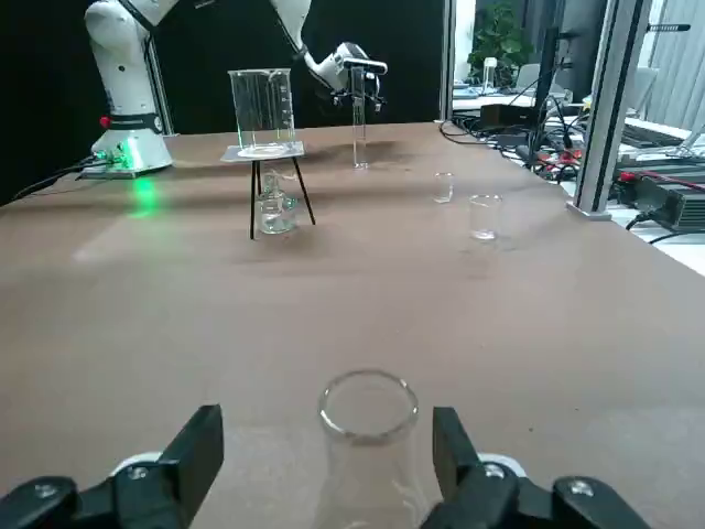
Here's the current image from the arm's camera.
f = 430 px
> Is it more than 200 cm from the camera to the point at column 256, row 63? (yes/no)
no
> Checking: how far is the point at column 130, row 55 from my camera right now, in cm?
roughly 102.5 cm
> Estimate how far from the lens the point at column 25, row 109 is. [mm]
roughly 1008 mm
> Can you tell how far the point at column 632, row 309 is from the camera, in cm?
roughly 46.2 cm
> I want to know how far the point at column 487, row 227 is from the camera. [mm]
roughly 653 mm
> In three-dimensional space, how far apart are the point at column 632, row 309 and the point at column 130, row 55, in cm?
roughly 116.0 cm
